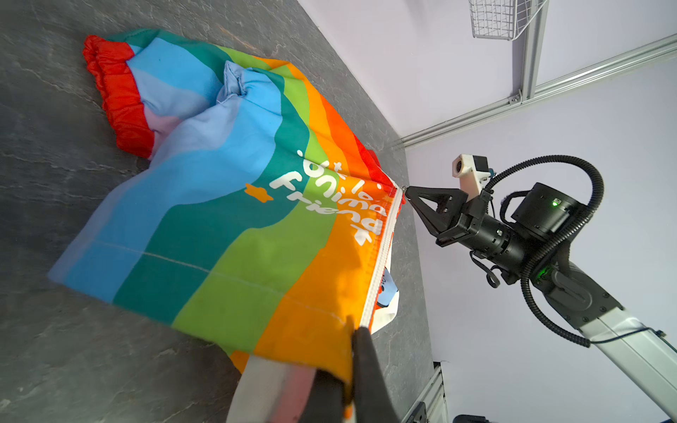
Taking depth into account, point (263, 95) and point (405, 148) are 77.8 centimetres apart.
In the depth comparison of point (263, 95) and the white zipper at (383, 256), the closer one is the white zipper at (383, 256).
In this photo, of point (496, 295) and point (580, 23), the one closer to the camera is point (580, 23).
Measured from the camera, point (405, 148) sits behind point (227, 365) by 72.0 centimetres.
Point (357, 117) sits 55.9 centimetres from the camera.
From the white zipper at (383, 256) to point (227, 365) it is 17.9 centimetres.
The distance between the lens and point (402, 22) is 51.8 centimetres.
